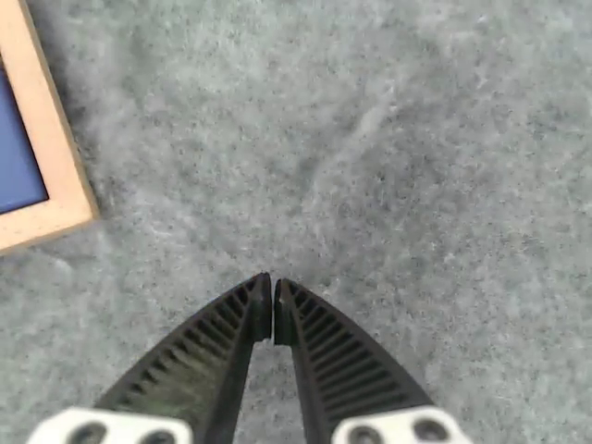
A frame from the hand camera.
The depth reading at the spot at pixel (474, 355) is 0.153m.
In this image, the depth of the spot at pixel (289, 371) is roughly 0.137m.
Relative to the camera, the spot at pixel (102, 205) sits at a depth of 0.134m.
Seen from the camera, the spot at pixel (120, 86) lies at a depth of 0.139m.
